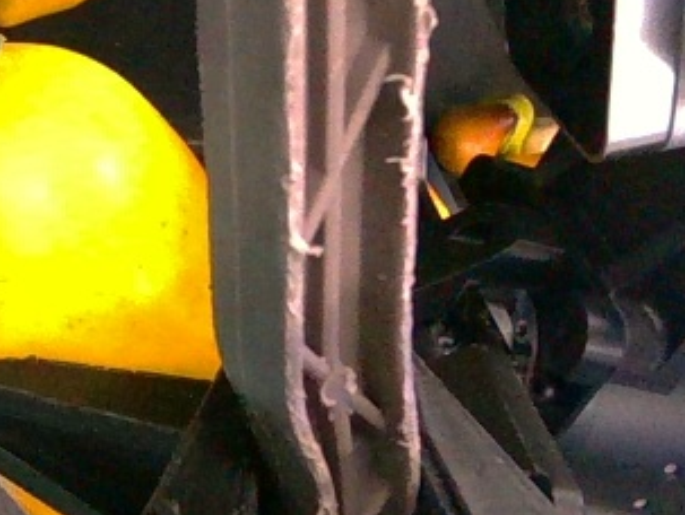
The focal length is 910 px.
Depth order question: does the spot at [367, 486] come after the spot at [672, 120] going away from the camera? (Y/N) N
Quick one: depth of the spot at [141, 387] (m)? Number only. 0.113
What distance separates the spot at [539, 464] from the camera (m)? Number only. 0.119
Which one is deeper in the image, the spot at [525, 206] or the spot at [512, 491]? spot at [525, 206]
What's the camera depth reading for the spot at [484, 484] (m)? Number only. 0.077
